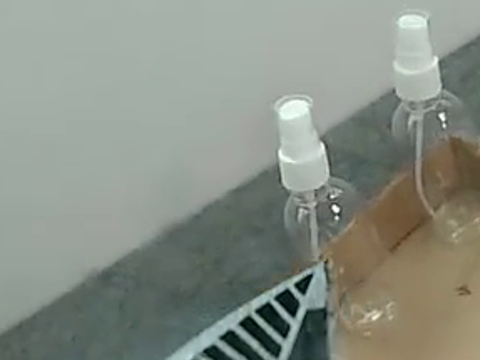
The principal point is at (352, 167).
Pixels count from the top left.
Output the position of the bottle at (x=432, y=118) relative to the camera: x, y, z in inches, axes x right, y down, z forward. (1.6, -1.0, 15.2)
